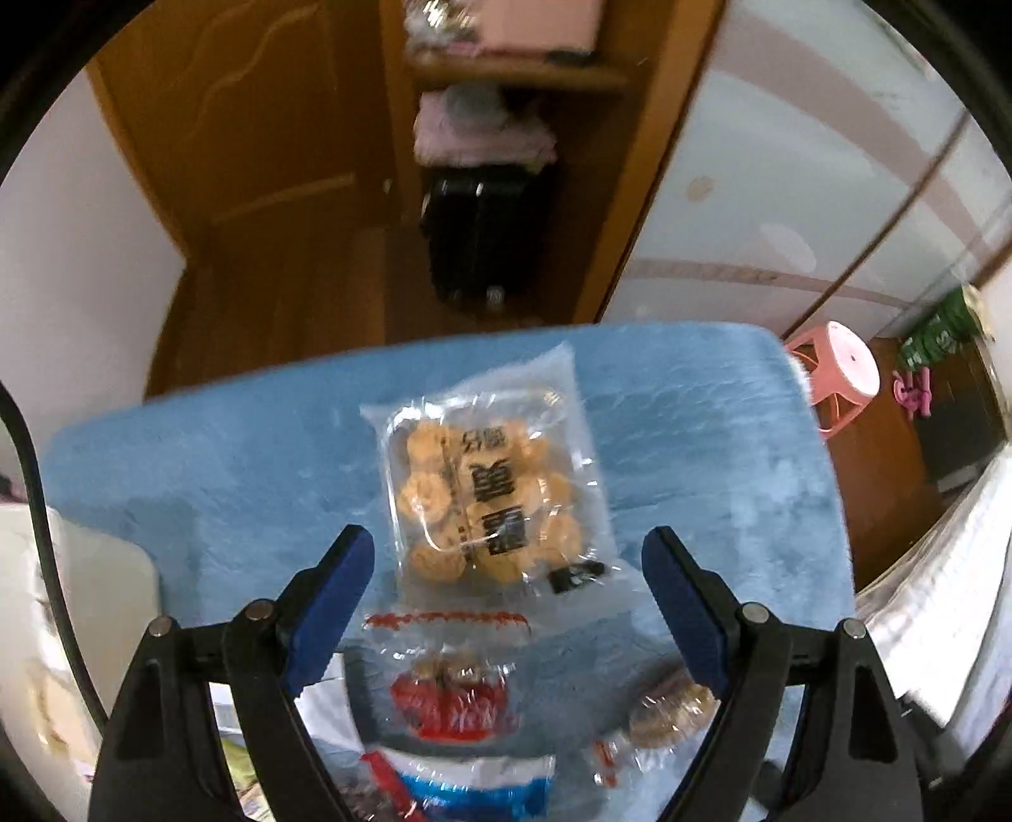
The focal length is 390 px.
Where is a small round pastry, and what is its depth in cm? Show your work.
Pixel: (423, 497)
Edge pixels: (402, 486), (449, 505)
Apparent size = √((449 − 402)² + (505 − 486)²) = 51 px
Physical size ≈ 2.0 cm
Depth = focal length × physical size ÷ apparent size = 390 × 2.0 ÷ 51 = 15.3 cm
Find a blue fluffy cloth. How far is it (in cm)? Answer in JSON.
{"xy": [237, 480], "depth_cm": 17.9}
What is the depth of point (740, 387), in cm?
21.7
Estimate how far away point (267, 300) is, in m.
1.021
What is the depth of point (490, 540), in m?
0.145
